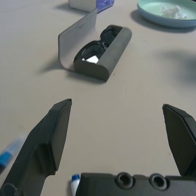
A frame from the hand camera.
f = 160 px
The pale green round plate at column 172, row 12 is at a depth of 480 mm.
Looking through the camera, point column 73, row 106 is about 230 mm away.
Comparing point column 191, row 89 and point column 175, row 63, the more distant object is point column 175, row 63.
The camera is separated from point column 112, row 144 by 190 mm.
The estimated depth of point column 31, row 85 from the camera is 261 mm.
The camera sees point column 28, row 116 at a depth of 217 mm.
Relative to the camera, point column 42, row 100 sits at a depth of 238 mm.
